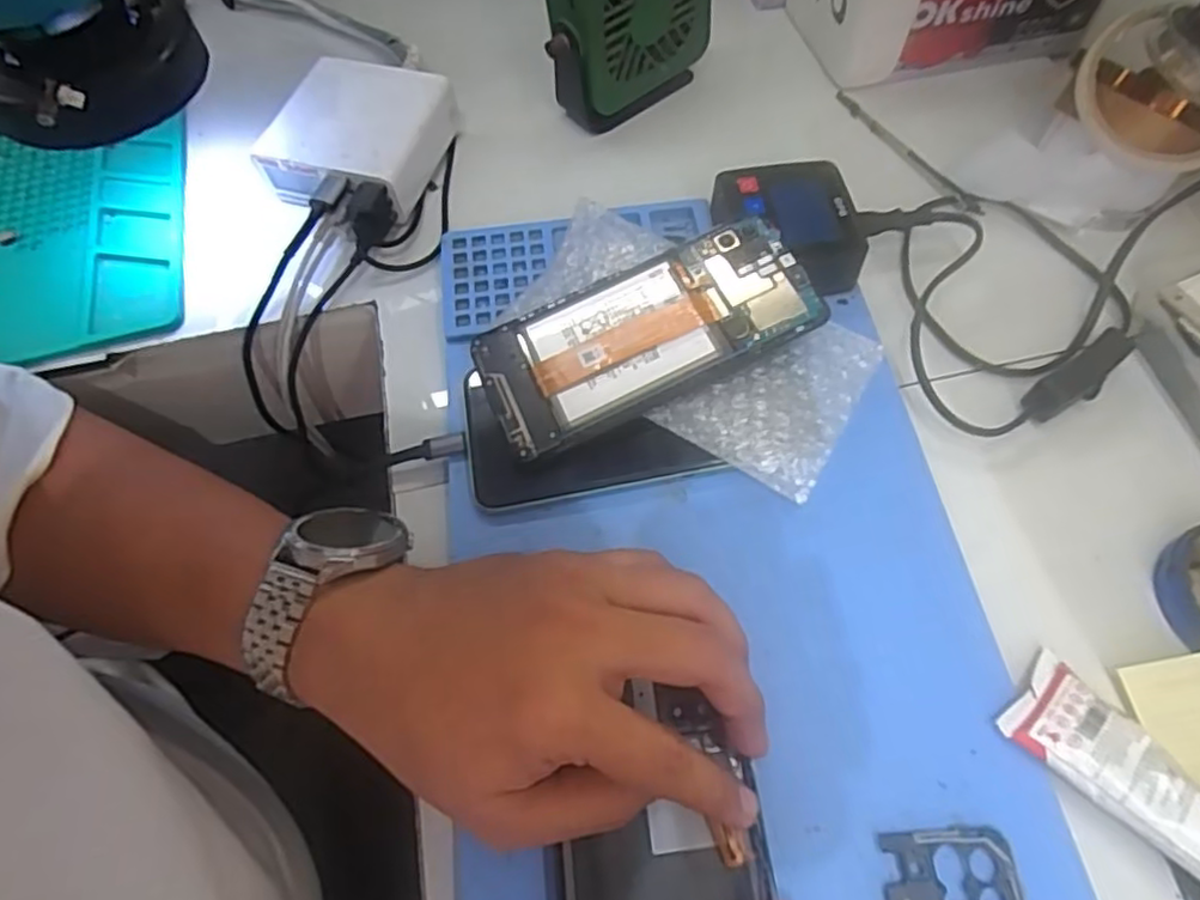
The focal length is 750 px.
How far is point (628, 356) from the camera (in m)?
0.350
